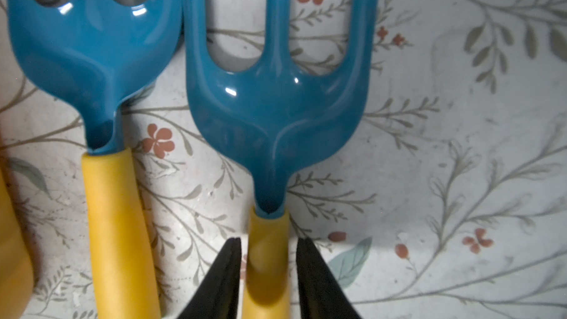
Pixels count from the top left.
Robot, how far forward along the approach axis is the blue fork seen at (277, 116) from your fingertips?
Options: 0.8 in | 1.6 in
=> 0.8 in
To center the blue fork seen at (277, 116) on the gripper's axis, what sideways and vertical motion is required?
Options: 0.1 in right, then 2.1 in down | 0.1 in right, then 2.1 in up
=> 0.1 in right, then 2.1 in up
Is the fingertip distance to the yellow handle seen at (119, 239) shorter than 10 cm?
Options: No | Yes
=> Yes
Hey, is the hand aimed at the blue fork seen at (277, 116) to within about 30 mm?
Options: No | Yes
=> No
